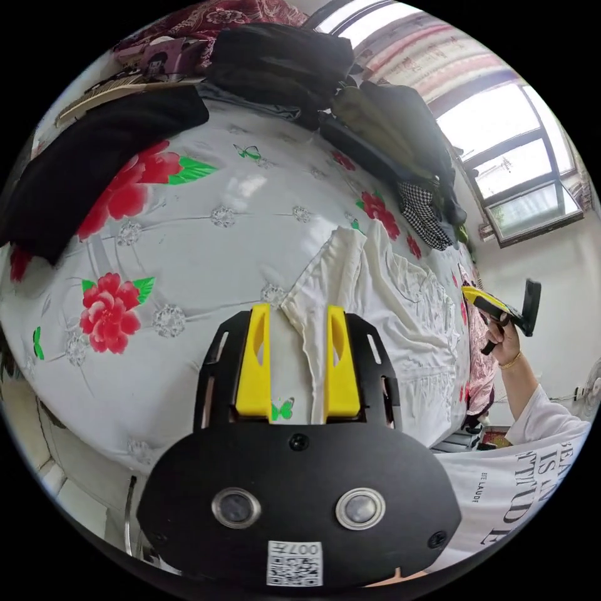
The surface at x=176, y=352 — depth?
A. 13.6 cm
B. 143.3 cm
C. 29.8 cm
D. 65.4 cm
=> A.
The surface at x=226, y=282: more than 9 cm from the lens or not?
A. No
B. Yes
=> B.
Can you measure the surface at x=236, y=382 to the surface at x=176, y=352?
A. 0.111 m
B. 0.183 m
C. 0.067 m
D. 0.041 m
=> A.
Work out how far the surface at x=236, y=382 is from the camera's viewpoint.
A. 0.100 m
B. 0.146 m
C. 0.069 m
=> C.
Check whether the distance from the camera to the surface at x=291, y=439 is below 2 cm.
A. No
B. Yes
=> A.
